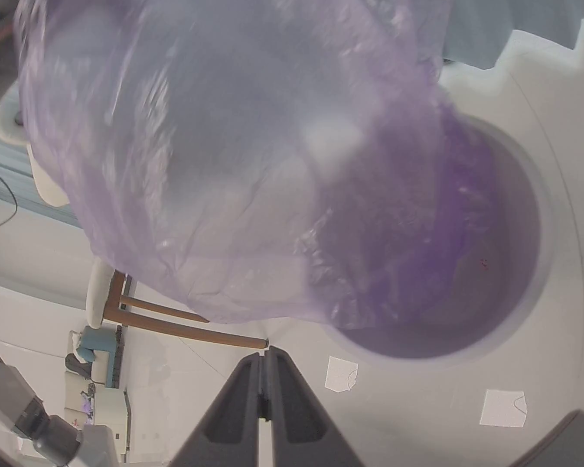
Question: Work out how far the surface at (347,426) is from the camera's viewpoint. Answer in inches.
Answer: 13 inches

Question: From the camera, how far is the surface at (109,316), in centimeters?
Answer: 33 centimeters

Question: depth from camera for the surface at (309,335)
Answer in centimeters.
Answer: 48 centimeters

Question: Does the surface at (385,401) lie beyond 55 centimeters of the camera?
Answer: nope

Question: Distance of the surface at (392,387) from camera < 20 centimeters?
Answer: nope

